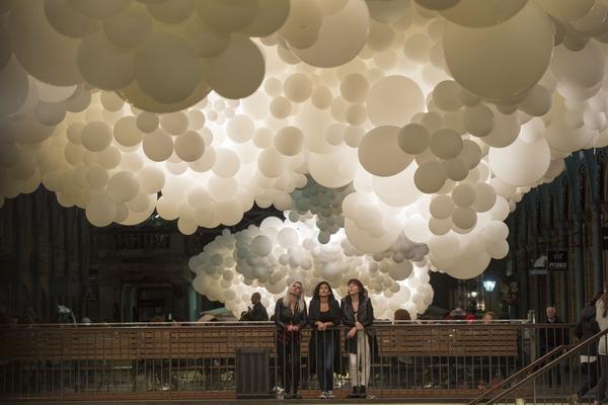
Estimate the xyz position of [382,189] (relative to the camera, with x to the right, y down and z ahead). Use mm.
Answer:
(453, -73, 6406)

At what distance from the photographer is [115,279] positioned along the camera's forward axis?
48562mm

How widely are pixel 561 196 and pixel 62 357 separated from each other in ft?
69.7

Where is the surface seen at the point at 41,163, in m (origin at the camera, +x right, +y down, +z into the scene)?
(-1.68, -0.25, 7.09)

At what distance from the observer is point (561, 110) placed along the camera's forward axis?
22.1ft

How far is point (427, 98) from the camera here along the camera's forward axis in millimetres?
5988

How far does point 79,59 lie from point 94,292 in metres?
45.8

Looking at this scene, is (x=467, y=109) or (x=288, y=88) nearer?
(x=467, y=109)

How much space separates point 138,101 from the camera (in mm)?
4000

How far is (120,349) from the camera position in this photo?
14062 millimetres

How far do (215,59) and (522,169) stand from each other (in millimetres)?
2889

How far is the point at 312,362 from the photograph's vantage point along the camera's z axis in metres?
13.2

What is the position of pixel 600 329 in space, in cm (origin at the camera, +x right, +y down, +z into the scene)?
(339, 145, 1268)

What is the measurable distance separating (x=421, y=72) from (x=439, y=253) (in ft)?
4.38

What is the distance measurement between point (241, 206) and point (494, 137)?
2.92 meters

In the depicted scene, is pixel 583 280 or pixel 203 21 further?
pixel 583 280

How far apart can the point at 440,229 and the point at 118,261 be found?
4253 centimetres

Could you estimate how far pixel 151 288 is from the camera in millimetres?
52750

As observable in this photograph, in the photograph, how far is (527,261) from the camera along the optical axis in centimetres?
3956

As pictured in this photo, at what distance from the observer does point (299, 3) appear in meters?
4.25

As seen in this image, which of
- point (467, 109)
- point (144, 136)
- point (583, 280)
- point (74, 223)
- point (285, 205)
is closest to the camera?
point (467, 109)

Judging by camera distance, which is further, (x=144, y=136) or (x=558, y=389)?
(x=558, y=389)

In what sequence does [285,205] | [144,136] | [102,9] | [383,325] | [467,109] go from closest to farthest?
[102,9] → [467,109] → [144,136] → [285,205] → [383,325]
